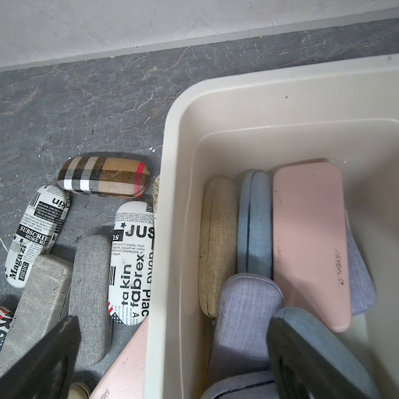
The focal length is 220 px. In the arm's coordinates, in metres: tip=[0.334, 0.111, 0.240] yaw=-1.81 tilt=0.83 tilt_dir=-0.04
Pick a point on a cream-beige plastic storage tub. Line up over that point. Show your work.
Cream-beige plastic storage tub: at (300, 103)
Going straight down, the gripper lands at: (207, 302)
Offset right in the picture ≈ 0.091 m
Offset up in the picture ≈ 0.153 m
Picture right, in the arm's axes = (cos(yaw), sin(yaw)) = (cos(-1.81), sin(-1.81)) = (-0.237, -0.972)
Picture up, in the arm's axes = (-sin(yaw), cos(yaw)) = (0.972, -0.237)
Move = offset right × picture right + offset up × picture up = 0.091 × (-0.237, -0.972) + 0.153 × (0.972, -0.237) = (0.127, -0.125) m
Goal = tip + move = (0.334, 0.111) + (0.127, -0.125) = (0.461, -0.014) m
Length of the move = √(0.127² + (-0.125)²) = 0.178 m
Lined up before the move (within 0.02 m)? 0.178 ≥ 0.02, so no
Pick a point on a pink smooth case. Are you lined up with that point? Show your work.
Pink smooth case: at (311, 241)
Going straight down, the gripper lands at: (207, 302)
Offset right in the picture ≈ 0.113 m
Offset up in the picture ≈ 0.059 m
Picture right, in the arm's axes = (cos(yaw), sin(yaw)) = (cos(-1.81), sin(-1.81)) = (-0.237, -0.972)
Picture up, in the arm's axes = (-sin(yaw), cos(yaw)) = (0.972, -0.237)
Move = offset right × picture right + offset up × picture up = 0.113 × (-0.237, -0.972) + 0.059 × (0.972, -0.237) = (0.031, -0.124) m
Goal = tip + move = (0.334, 0.111) + (0.031, -0.124) = (0.365, -0.013) m
Length of the move = √(0.031² + (-0.124)²) = 0.128 m
Lined up (within 0.02 m)? 0.128 ≥ 0.02, so no
